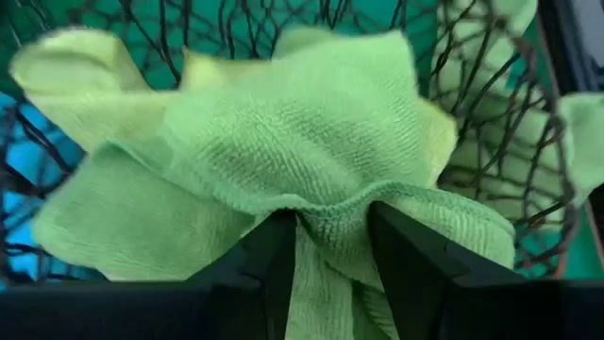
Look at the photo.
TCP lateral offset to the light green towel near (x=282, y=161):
17 millimeters left.
